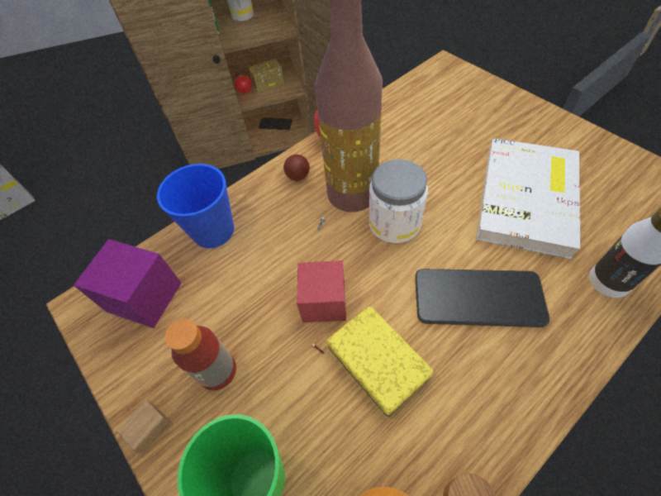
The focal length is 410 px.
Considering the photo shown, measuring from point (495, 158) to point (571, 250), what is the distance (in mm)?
170

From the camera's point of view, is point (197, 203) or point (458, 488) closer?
point (458, 488)

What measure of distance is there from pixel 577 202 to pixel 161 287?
549 millimetres

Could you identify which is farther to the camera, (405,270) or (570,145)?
(570,145)

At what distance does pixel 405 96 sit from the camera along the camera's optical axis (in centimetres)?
73.2

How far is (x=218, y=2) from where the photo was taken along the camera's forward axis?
5.116 ft

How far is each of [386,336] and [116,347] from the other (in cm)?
32.8

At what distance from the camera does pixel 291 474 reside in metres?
0.416

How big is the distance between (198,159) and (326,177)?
134.9 centimetres

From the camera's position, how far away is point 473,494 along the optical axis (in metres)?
0.368

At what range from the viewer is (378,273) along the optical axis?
0.537m

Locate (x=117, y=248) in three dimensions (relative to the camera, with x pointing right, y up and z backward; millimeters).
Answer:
(-256, -1, -496)

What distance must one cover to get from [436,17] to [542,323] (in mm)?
2424

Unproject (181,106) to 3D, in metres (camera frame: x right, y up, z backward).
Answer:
(-0.559, 0.531, -1.543)

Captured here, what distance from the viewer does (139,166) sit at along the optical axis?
1.879 meters

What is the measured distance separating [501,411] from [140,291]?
41.9cm

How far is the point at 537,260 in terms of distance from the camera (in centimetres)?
53.1

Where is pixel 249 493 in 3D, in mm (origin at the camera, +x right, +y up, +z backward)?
(-79, -241, -406)

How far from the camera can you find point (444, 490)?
39.6 centimetres

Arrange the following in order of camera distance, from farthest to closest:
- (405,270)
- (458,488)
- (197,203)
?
(197,203) > (405,270) > (458,488)

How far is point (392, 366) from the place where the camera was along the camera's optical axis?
1.458ft

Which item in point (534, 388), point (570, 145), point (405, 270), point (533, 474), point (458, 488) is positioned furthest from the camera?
point (570, 145)
